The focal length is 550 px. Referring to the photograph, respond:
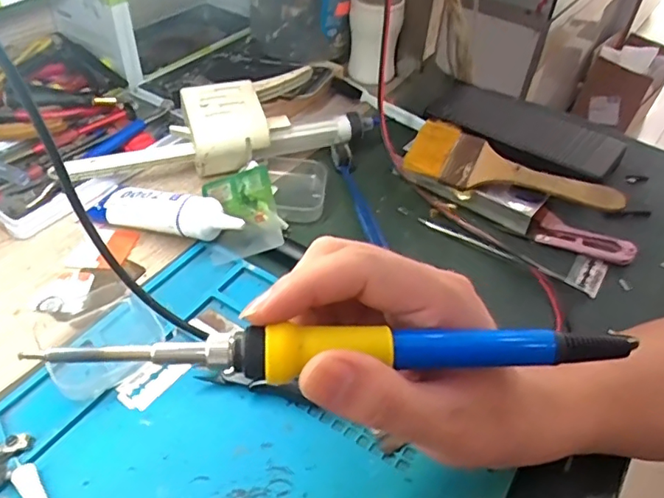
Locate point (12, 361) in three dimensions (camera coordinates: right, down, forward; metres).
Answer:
(-0.190, 0.067, 0.329)

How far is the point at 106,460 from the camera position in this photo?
28.5 centimetres

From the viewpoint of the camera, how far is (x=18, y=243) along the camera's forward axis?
395 millimetres

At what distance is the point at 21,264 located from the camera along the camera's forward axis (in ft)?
1.257

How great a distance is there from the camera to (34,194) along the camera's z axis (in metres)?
0.420

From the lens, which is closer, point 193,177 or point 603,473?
point 603,473

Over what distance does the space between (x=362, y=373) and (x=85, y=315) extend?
0.235 metres

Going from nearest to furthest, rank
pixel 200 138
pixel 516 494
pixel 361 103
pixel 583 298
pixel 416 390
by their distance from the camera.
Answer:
pixel 416 390 < pixel 516 494 < pixel 583 298 < pixel 200 138 < pixel 361 103

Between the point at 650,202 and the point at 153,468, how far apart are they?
1.409ft

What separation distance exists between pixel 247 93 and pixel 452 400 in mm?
329

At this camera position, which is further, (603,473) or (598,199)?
(598,199)

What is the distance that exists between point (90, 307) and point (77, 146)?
0.193 m

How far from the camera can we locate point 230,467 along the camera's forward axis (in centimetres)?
28.6

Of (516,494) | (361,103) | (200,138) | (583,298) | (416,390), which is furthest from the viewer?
(361,103)

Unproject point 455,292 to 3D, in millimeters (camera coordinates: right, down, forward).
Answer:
(47, 17, 211)

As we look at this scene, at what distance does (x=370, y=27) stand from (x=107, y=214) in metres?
0.309

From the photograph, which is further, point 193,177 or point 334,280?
point 193,177

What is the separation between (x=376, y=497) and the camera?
27.7 cm

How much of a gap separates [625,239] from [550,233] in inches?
2.07

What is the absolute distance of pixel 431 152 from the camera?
1.448ft

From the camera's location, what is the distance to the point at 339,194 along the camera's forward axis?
44.7 cm

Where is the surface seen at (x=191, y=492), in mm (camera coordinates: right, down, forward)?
(-70, 122, 277)

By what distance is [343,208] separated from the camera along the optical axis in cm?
43.9
